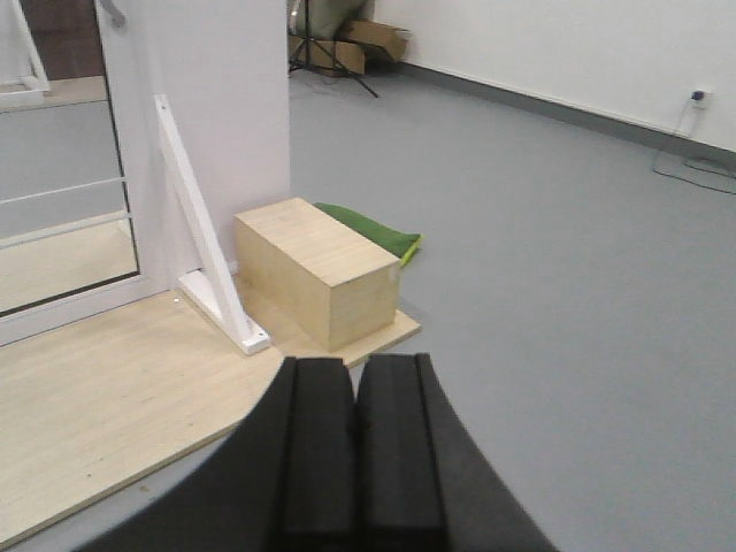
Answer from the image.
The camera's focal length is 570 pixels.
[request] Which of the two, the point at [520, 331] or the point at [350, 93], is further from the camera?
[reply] The point at [350, 93].
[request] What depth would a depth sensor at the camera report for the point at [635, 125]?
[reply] 3.26m.
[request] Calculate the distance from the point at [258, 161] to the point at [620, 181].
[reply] 1.86m.
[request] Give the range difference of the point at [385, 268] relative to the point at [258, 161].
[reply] -0.23m.
